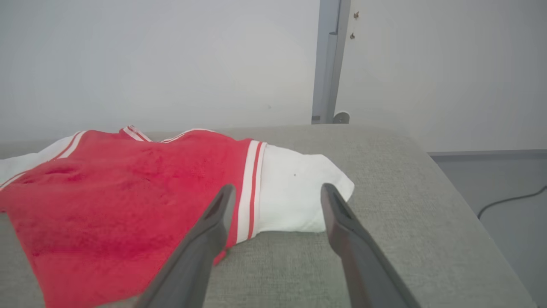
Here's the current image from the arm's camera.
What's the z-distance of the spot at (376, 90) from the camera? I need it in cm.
59.4 centimeters, roughly.
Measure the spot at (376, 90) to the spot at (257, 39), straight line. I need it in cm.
That's roughly 36.5 centimeters.
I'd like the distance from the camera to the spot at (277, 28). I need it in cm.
Its depth is about 43.0 centimeters.
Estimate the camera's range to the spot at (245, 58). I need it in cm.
The camera is 46.1 centimeters from the spot at (245, 58).
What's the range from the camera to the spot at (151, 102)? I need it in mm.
About 499 millimeters.
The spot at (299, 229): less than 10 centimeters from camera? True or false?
false
